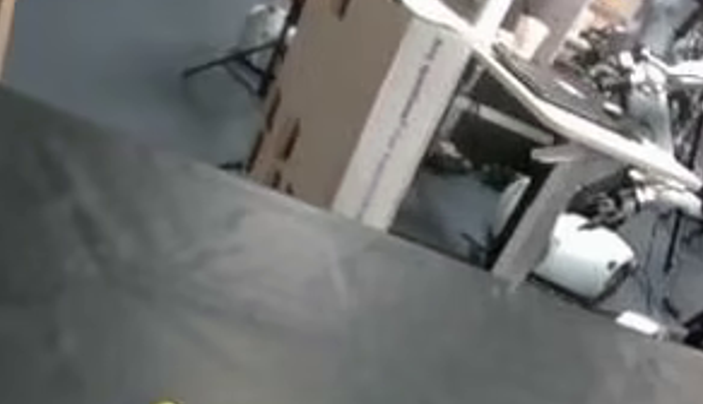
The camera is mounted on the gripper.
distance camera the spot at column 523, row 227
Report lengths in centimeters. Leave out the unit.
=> 171.7
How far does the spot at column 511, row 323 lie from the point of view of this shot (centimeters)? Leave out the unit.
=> 59.9
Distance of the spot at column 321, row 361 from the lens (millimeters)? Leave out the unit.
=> 449
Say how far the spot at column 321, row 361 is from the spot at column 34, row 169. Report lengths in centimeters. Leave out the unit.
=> 23.5
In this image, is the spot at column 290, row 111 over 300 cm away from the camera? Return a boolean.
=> false
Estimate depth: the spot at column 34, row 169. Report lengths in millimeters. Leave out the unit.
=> 523
